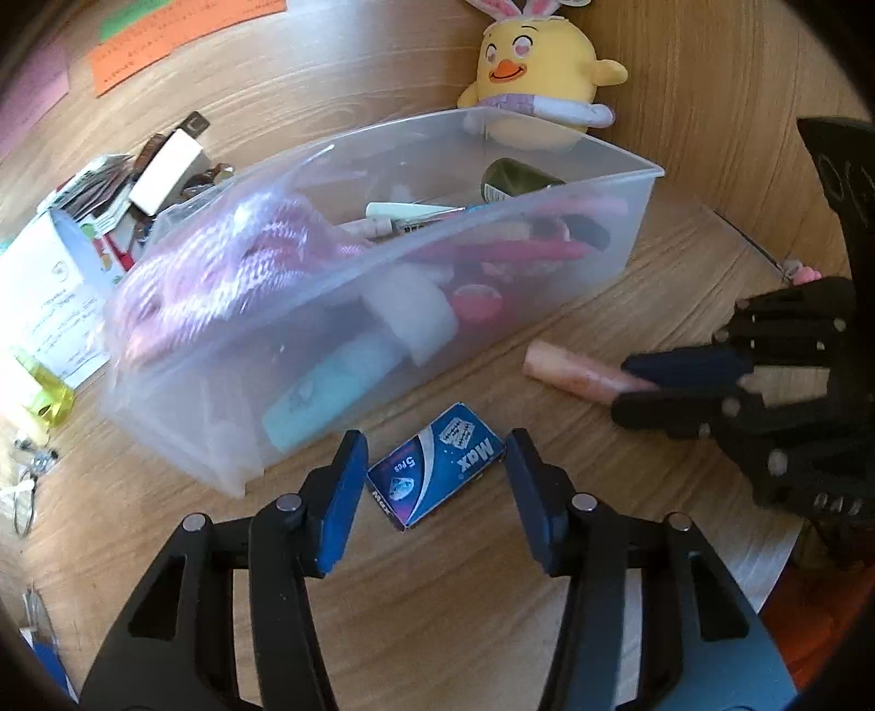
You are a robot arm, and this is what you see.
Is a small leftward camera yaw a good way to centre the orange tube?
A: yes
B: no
B
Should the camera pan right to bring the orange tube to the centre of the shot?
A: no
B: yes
B
